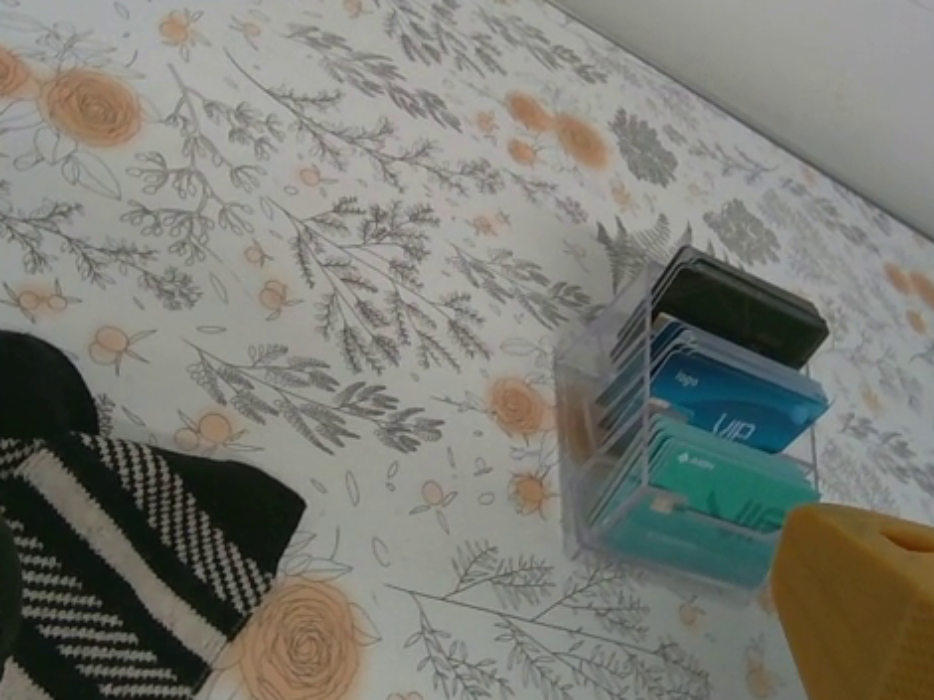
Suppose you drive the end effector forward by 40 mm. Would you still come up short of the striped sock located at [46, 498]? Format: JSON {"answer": true}
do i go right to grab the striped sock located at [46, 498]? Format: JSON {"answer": false}
